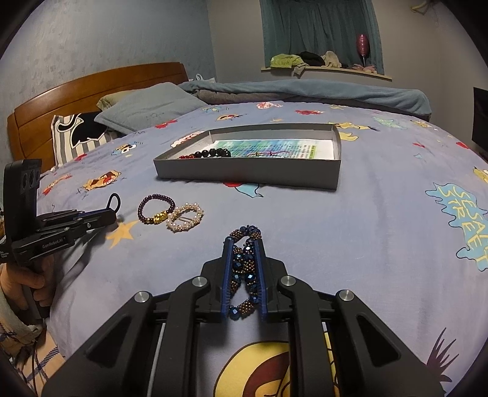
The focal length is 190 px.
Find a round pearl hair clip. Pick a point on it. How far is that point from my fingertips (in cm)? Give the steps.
Where the fingertips would meet: at (243, 252), depth ≈ 12.9 cm
Round pearl hair clip: at (192, 222), depth ≈ 17.7 cm
Ahead = object depth - fingertip depth = 17.7 - 12.9 = 4.8 cm
Right of the fingertips ≈ -4.9 cm
Down from the fingertips ≈ -1.5 cm
Straight-line distance = √(ahead² + right² + down²) = √(4.8² + (-4.9)² + (-1.5)²) = 7.0 cm
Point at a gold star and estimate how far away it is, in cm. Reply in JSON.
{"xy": [122, 232], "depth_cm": 18.8}
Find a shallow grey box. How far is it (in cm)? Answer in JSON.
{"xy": [302, 173], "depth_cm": 20.0}
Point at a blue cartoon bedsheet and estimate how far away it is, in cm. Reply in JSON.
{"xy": [400, 234], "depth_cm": 11.7}
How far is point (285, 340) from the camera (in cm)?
8.2
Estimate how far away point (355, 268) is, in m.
0.106
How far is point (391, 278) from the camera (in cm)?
8.9
